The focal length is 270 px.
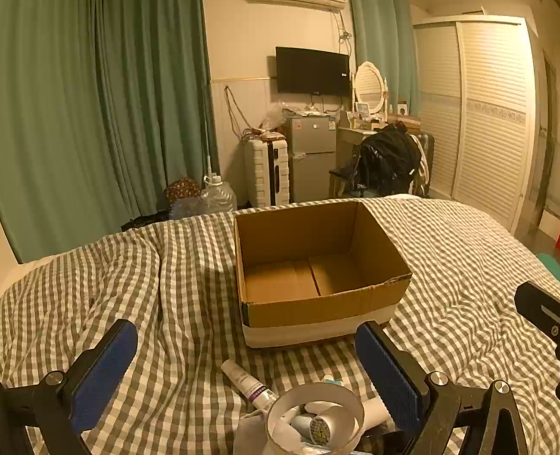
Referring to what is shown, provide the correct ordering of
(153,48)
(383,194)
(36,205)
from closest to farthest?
1. (36,205)
2. (383,194)
3. (153,48)

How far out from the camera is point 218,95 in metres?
2.035

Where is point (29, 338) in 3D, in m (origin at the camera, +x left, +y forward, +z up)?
(0.392, 0.250, -0.172)

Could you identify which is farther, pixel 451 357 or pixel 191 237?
pixel 191 237

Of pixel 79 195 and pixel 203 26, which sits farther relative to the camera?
pixel 203 26

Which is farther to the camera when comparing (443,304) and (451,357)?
(443,304)

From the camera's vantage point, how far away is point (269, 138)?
1890 mm

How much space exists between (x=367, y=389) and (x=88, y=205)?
1.620 metres

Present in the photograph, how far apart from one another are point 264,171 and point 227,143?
52.9 cm

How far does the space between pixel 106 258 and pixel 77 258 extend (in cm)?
9.7

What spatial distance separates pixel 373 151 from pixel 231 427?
1.506 metres

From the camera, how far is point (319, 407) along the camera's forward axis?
0.232m

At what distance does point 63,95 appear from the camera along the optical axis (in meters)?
0.957

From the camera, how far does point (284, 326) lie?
0.299 m

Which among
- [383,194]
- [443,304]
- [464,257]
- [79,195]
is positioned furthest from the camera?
[383,194]

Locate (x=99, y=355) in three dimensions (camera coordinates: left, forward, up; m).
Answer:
(0.059, 0.066, -0.042)

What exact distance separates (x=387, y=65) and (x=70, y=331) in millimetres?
3138

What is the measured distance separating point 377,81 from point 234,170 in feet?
5.713

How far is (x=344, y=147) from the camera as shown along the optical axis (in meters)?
2.269

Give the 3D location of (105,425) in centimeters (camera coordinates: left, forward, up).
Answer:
(16.6, 16.2, -19.5)

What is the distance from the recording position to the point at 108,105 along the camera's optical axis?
168.1 centimetres

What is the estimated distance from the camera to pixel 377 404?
0.728ft

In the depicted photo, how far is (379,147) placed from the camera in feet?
4.725
